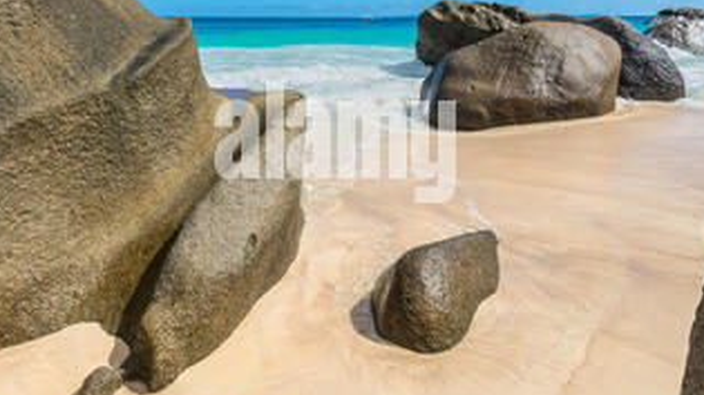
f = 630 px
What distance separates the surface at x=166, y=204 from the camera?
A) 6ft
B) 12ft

B)

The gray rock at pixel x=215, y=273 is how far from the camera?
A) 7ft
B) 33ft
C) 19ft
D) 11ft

D)

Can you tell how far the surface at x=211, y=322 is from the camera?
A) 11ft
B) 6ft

A)

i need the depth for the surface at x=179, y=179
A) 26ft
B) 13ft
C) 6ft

B)

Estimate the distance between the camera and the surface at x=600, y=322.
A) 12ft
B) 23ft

A)

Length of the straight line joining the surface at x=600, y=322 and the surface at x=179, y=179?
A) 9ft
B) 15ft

A)

